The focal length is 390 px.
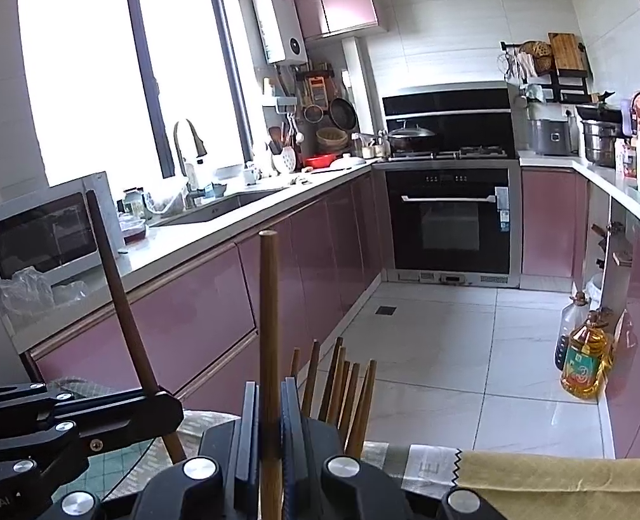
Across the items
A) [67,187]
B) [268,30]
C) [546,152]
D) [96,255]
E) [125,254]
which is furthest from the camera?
[268,30]

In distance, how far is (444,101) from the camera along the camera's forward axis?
2.388 metres

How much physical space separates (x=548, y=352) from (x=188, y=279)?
62.62 inches

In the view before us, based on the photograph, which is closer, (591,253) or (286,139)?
(591,253)

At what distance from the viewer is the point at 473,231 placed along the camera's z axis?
2221 millimetres

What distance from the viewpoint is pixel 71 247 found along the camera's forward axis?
0.845 m

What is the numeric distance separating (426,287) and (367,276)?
1.312 ft

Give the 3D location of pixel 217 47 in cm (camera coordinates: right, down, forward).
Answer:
(-59.4, -136.1, 214.3)

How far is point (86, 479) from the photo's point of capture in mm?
342

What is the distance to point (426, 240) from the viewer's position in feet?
7.812

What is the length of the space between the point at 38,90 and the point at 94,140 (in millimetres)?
353

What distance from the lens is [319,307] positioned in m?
1.763

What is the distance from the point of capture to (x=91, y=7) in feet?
4.270

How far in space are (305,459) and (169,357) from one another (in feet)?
3.193

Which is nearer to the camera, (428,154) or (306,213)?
(306,213)

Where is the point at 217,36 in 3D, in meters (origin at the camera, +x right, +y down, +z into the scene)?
(-0.598, -1.449, 2.142)

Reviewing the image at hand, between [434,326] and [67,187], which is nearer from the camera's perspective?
[67,187]

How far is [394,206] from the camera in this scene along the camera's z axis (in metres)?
2.377

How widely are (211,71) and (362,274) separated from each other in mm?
1518

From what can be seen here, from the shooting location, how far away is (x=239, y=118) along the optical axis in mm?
2353

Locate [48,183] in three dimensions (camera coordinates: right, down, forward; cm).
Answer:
(-95.6, -30.4, 113.6)

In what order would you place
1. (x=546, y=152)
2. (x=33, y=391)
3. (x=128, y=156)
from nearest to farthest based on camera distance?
(x=33, y=391), (x=128, y=156), (x=546, y=152)

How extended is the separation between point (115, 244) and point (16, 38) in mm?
932
